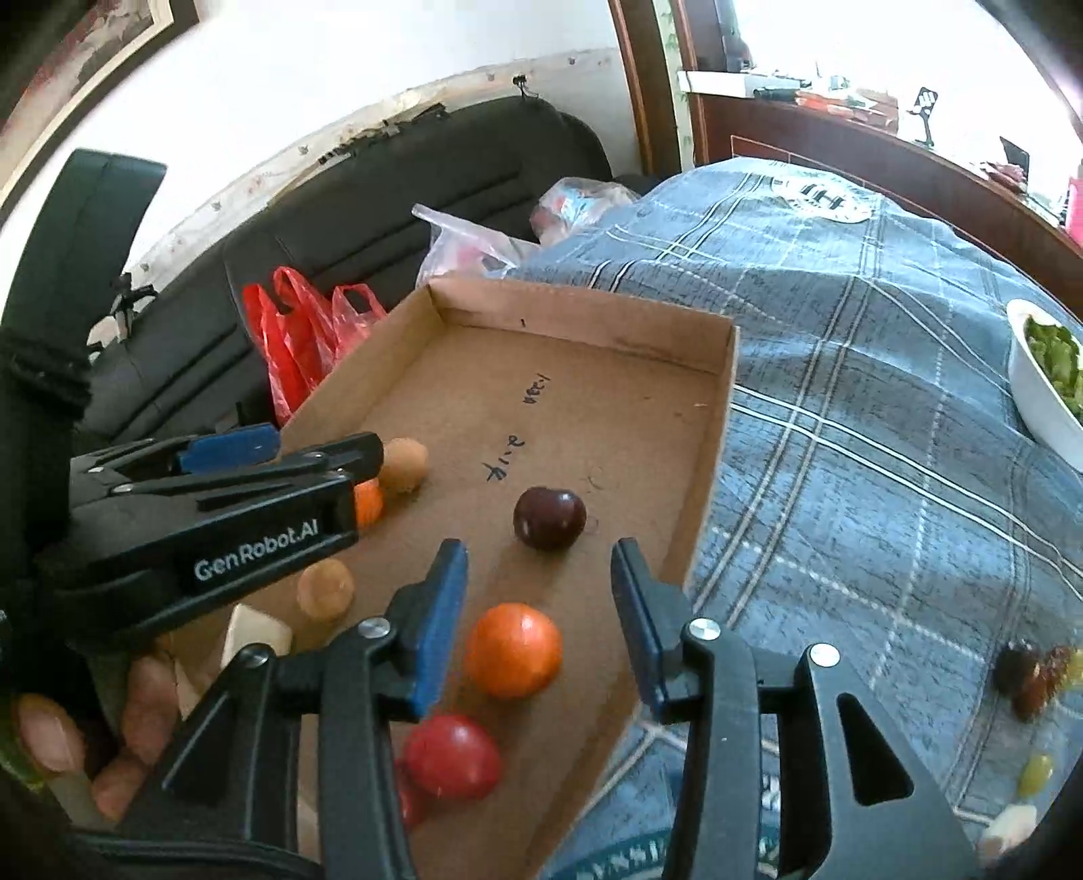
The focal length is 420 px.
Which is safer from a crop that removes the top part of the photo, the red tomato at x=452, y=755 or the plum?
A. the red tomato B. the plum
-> A.
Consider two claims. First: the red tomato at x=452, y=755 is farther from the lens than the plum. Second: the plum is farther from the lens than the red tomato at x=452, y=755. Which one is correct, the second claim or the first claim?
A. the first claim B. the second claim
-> B.
